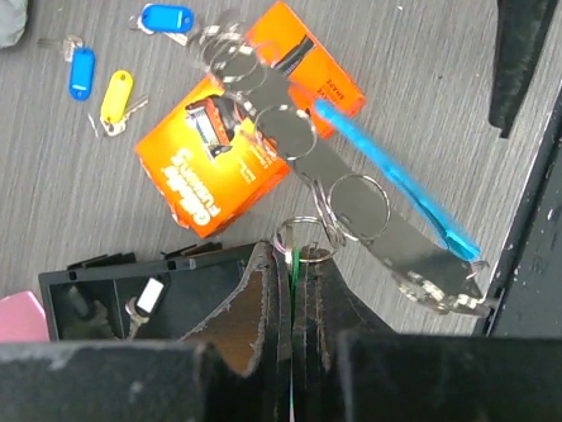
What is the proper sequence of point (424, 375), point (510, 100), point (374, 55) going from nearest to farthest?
1. point (424, 375)
2. point (510, 100)
3. point (374, 55)

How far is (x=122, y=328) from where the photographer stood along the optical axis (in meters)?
0.474

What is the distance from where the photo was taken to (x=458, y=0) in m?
0.353

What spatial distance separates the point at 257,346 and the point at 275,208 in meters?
0.342

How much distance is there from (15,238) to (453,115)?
1.415ft

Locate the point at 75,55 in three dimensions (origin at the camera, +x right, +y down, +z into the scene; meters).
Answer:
(-0.188, -0.143, 0.459)

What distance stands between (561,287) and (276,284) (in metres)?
0.318

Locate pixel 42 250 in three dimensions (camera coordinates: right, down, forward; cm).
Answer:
(-23.4, 3.8, 50.0)

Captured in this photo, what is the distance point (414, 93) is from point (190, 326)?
10.93 inches

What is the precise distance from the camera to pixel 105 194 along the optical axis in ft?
1.540

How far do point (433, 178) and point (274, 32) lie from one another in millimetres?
165

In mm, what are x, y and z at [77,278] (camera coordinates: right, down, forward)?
(-156, 51, 392)

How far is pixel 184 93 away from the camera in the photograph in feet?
1.419

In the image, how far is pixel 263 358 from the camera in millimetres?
70

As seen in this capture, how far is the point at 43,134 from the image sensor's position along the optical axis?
0.485 metres

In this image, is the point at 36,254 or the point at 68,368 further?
the point at 36,254

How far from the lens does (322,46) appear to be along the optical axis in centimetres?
38.9

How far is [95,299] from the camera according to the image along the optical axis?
449 millimetres

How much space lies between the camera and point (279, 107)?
0.598ft

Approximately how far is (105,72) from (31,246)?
0.620 feet

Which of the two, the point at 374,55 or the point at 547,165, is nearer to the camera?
the point at 547,165

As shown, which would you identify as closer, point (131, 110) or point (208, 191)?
point (208, 191)

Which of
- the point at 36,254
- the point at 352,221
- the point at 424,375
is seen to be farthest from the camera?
the point at 36,254
